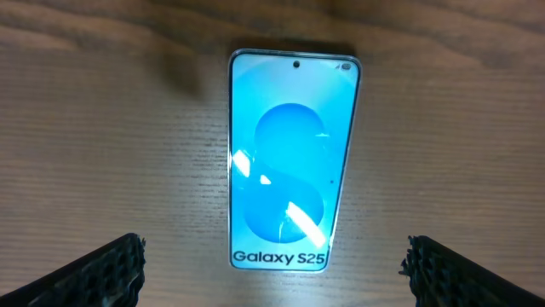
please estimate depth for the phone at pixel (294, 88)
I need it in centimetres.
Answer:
About 14.6 centimetres
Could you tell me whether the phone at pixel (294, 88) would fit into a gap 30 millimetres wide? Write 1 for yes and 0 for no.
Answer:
0
